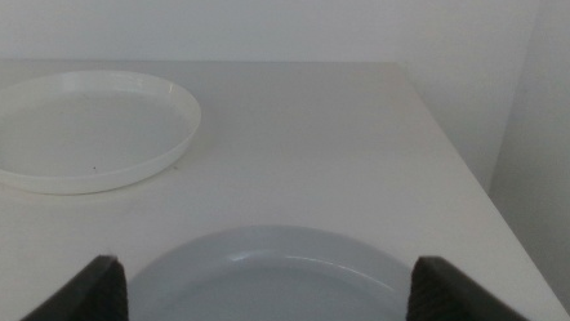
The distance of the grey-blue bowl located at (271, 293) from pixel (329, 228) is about 77 millimetres.
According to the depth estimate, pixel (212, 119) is 515 millimetres from the camera.
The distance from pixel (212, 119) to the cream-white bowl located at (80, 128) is 113 millimetres.
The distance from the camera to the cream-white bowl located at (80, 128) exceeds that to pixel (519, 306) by 133 millimetres.
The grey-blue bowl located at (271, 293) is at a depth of 339 millimetres.
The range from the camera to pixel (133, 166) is 412 millimetres.
